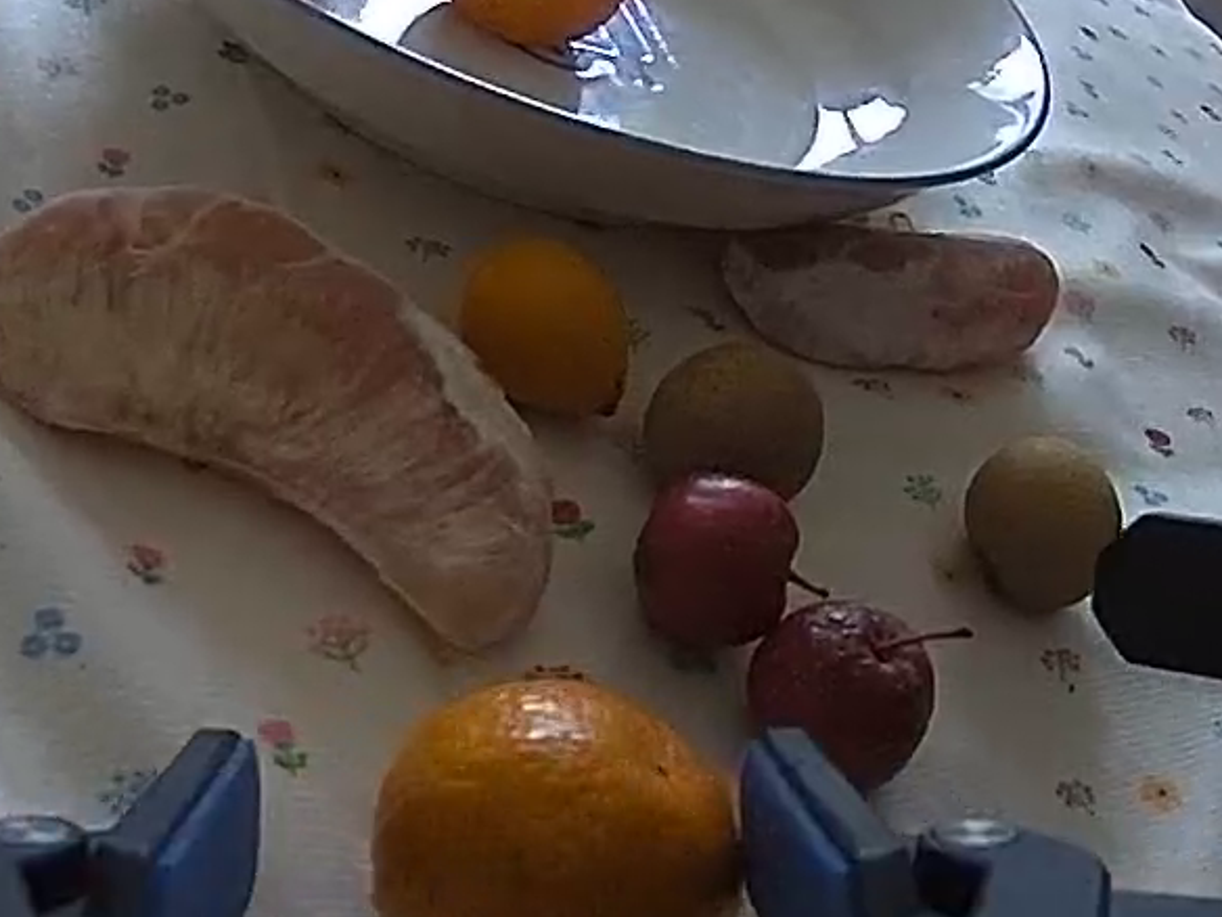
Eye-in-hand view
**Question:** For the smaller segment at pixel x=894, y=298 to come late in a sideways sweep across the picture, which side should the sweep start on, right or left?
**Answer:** Left.

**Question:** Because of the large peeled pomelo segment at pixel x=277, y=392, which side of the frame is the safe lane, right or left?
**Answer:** Right.

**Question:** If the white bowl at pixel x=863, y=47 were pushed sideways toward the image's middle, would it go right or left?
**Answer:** Left.

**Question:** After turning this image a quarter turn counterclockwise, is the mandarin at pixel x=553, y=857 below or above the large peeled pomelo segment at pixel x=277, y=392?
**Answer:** Above.

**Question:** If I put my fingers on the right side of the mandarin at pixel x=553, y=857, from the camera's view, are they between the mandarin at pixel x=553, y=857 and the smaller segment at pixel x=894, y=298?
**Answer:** Yes.

